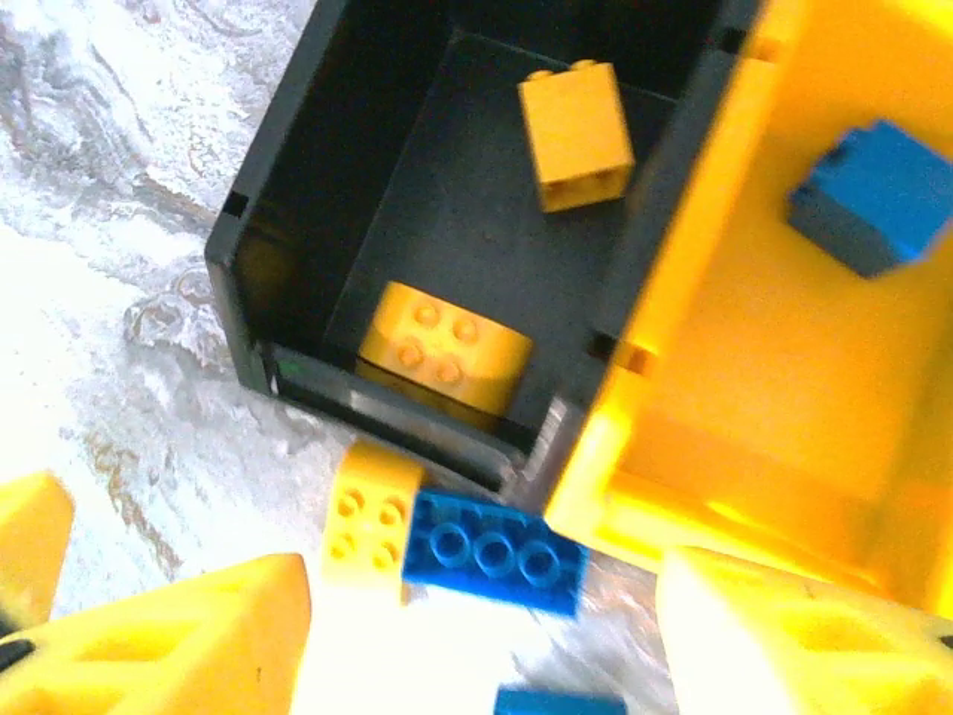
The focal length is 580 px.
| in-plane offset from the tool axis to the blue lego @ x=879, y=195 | 13 cm to the right, 4 cm up |
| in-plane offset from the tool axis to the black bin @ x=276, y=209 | 6 cm to the left, 4 cm up |
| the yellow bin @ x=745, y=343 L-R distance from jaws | 10 cm to the right |
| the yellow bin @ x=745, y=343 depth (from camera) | 22 cm |
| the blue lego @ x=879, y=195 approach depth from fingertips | 12 cm |
